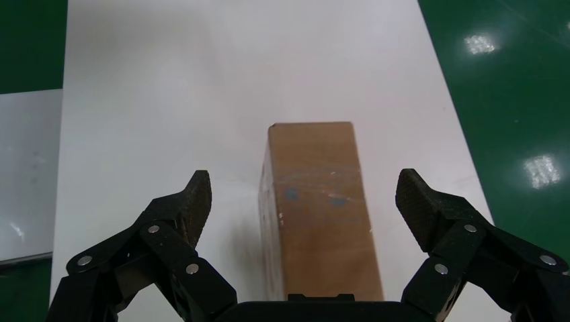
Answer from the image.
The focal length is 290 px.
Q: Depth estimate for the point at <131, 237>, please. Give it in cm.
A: 9.7 centimeters
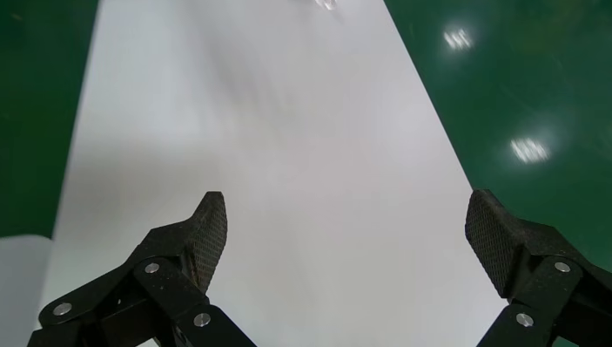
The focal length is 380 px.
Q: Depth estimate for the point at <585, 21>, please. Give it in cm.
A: 196.3 centimeters
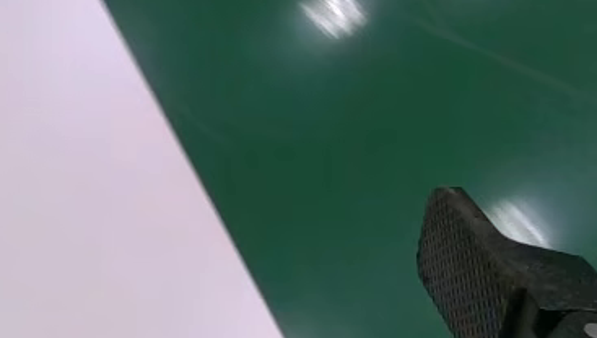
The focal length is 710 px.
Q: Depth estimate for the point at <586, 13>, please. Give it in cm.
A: 89.4 centimeters
